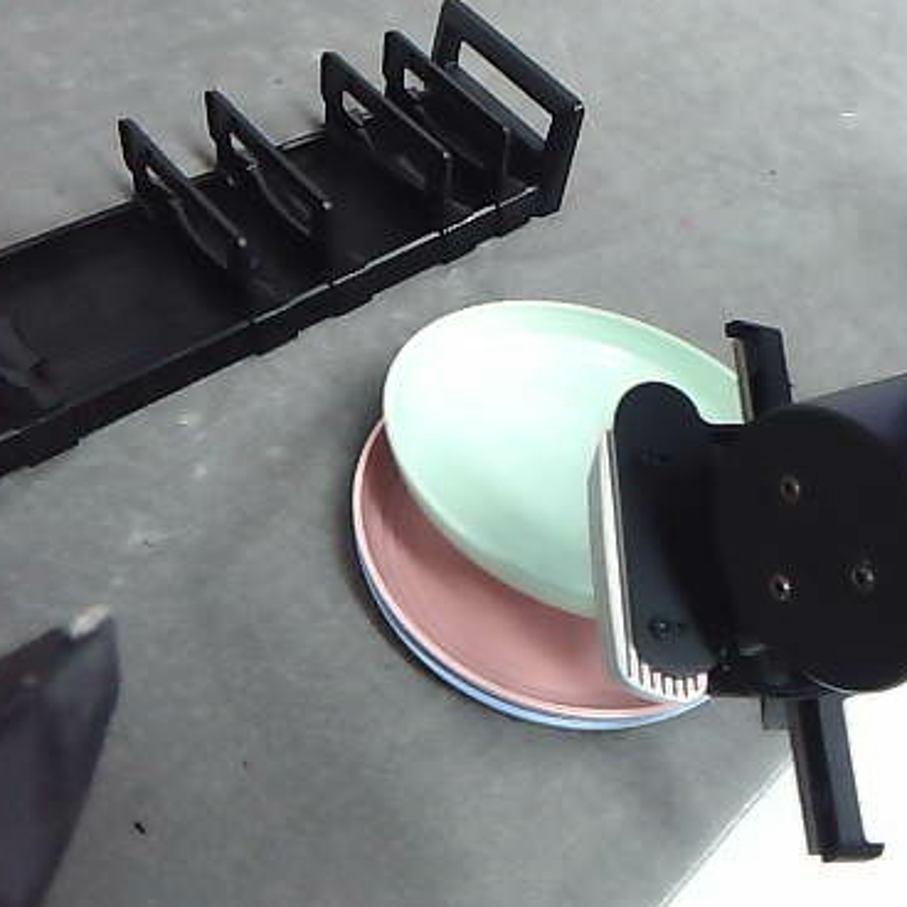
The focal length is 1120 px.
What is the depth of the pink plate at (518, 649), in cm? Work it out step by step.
True size ~ 14.5 cm
Edge pixels: (352, 492), (601, 721)
Apparent size = sqrt((601 - 352)**2 + (721 - 492)**2) = 338 px
Depth = focal length * true size / apparent size = 1120 * 14.5 / 338 = 48.0 cm
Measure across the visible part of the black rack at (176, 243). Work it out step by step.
True size ~ 13.4 cm
Edge pixels: (118, 125), (233, 357)
Apparent size = sqrt((233 - 118)**2 + (357 - 125)**2) = 259 px
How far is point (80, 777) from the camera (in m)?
0.114
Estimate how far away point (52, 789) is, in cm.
10.8
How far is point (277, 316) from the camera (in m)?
0.565
